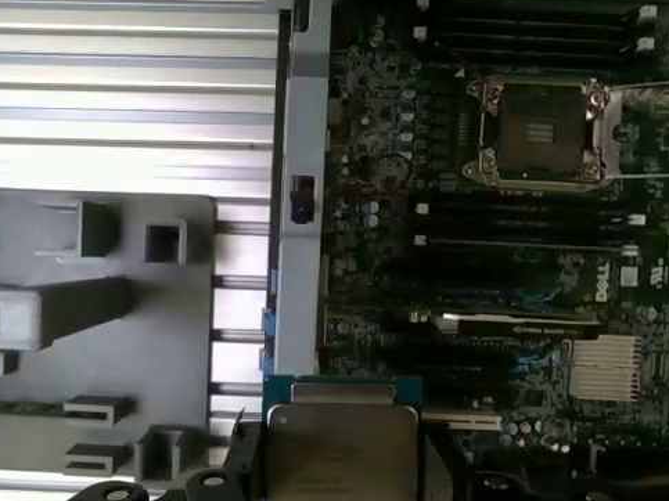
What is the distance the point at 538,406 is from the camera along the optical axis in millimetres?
385

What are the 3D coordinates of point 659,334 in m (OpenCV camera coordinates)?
(0.227, 0.059, 0.392)

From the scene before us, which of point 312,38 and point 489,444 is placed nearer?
point 312,38

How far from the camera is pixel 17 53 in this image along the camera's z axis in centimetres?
38.9

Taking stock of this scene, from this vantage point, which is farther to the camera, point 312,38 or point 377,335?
point 377,335

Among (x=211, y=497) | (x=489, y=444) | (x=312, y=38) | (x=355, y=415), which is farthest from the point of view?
(x=489, y=444)

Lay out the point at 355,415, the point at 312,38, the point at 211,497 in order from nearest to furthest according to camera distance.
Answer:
1. the point at 211,497
2. the point at 355,415
3. the point at 312,38

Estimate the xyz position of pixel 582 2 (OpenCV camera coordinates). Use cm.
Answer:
(16.7, -16.8, 38.6)

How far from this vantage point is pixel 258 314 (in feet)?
1.299

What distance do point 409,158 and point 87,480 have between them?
33.2cm

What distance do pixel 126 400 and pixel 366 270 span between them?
0.197 metres

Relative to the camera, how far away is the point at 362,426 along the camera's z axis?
154 millimetres

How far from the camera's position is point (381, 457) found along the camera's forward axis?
15.4 cm

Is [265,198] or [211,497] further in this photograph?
[265,198]

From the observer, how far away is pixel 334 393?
15.6cm

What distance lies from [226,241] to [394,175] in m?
0.128

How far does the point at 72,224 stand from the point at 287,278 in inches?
9.16

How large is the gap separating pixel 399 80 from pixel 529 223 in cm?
13.2

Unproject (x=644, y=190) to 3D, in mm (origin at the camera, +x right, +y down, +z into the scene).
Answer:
(213, -41, 390)

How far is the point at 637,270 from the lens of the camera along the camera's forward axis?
1.282 feet

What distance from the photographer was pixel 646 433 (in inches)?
15.30

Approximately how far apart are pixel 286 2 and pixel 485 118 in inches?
7.38

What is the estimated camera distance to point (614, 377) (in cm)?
38.4
